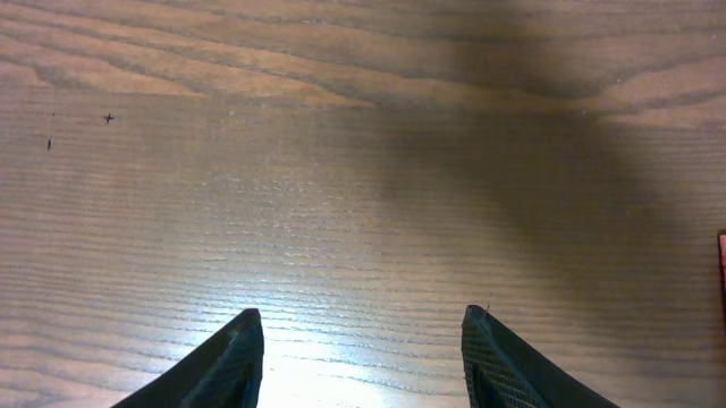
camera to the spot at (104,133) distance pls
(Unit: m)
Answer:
0.222m
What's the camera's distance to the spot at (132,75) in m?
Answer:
0.226m
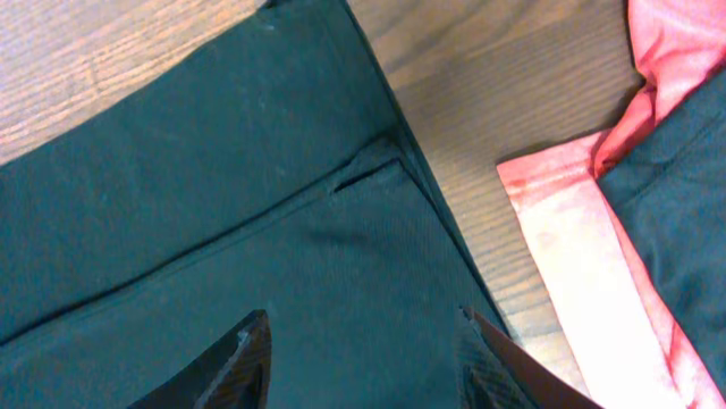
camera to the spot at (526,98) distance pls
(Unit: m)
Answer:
0.211m
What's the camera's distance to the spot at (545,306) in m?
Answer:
0.207m
